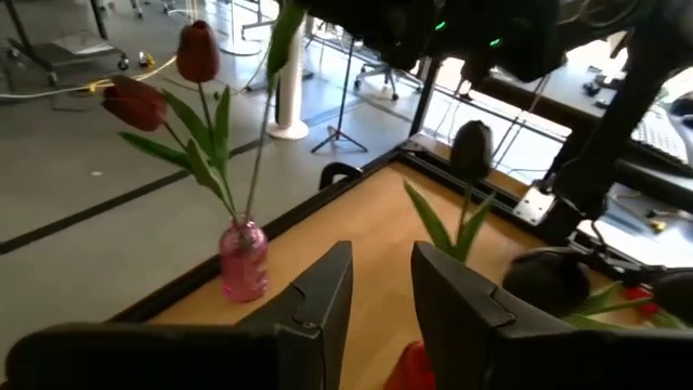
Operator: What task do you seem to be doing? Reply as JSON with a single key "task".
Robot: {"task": "arranging flowers in vases"}
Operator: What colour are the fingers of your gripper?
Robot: Your gripper's fingers are black.
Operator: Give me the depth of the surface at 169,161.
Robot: 33.1 centimetres
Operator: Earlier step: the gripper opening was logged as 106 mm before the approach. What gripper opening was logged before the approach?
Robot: The logged gripper opening was 106 mm.
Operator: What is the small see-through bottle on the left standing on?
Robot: It is standing on the wooden tabletop, near its black edge.
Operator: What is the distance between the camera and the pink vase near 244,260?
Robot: 43.6 centimetres
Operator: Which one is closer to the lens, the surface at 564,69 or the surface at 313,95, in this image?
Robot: the surface at 564,69
